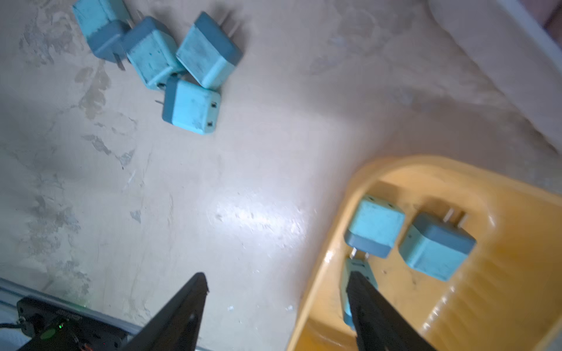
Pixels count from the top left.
> How far ahead of the fingertips is the yellow tray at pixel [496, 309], measured along the gripper's pointing direction?
A. 2.6 centimetres
B. 4.7 centimetres
C. 8.7 centimetres
D. 1.4 centimetres
B. 4.7 centimetres
> For the next grasp on the yellow tray, shift left or shift right?
A. right
B. left
A. right
> In the gripper's own coordinates, how far up or down is the yellow tray from its approach axis?
A. 9.3 centimetres up
B. 9.3 centimetres down
B. 9.3 centimetres down
